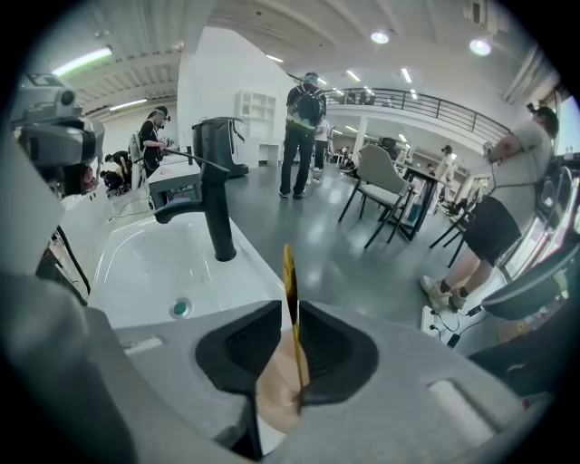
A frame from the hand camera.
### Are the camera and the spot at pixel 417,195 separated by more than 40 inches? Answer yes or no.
yes

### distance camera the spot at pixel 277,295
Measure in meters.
0.208 meters

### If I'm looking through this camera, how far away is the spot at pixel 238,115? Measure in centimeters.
247.4 centimeters

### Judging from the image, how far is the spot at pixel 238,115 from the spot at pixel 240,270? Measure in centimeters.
373.6 centimeters

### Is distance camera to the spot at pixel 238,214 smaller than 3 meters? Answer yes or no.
yes

